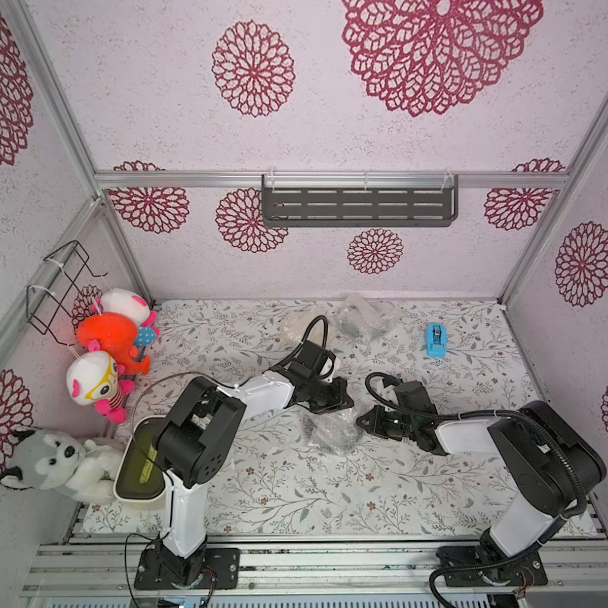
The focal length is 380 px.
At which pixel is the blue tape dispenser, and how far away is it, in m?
(437, 335), 1.098 m
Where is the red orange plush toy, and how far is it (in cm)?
(112, 333), 90.4 cm
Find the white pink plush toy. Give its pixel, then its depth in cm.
(128, 303), 96.3 cm
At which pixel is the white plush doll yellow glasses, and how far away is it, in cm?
(92, 378), 81.6 cm
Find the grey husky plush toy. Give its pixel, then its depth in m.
(87, 471), 0.779 m
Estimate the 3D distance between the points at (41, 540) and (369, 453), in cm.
73.1
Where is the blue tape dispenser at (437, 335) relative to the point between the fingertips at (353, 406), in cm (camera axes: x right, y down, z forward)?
26.1, -17.6, 16.5
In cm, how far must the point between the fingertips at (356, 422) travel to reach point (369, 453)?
8.2
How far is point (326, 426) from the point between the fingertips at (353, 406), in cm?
8.8
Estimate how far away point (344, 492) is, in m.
0.86
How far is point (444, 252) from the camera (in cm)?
115.5
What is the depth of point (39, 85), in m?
0.77
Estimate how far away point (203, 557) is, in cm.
68.0
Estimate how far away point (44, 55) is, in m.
0.75
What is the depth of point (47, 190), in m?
0.80
